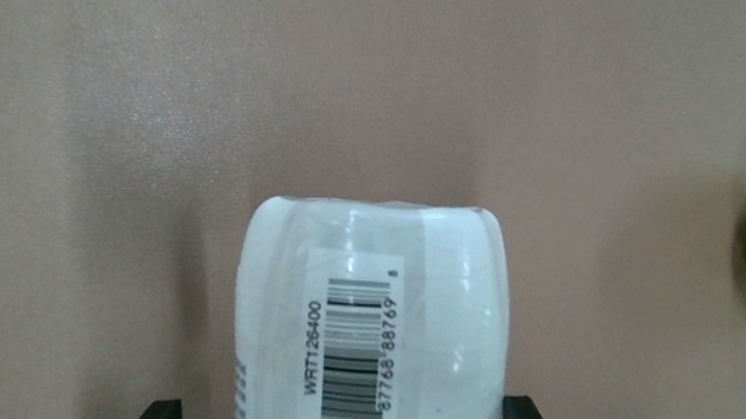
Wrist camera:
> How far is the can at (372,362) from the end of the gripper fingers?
2.1 in.
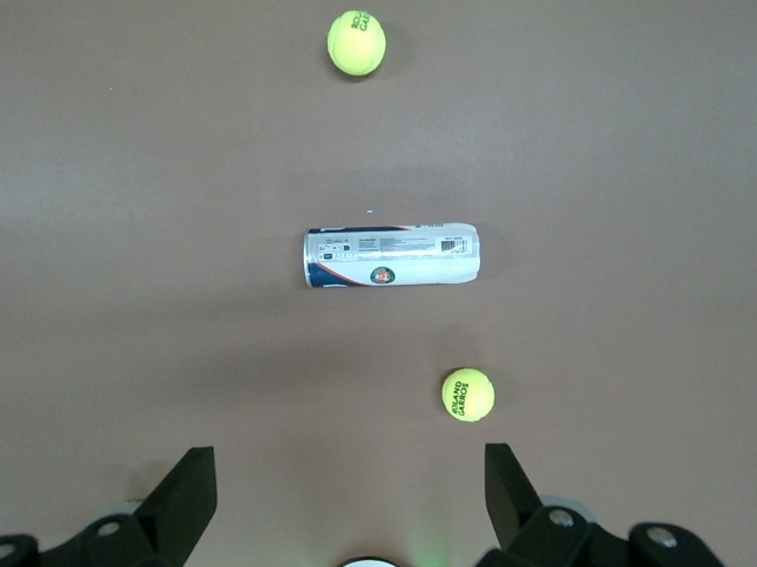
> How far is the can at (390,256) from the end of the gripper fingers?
15.3 in.
